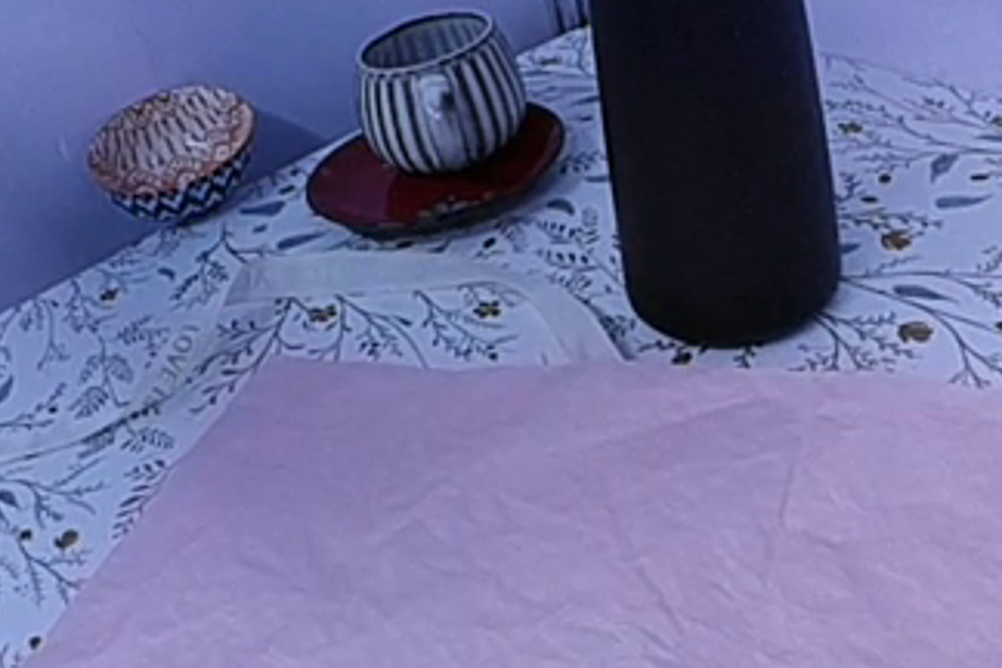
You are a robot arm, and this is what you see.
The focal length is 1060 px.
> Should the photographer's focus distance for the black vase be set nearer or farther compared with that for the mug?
nearer
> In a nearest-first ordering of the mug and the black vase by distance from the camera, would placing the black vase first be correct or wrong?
correct
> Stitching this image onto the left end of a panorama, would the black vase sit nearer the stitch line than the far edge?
yes
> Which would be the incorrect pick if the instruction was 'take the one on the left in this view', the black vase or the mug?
the black vase
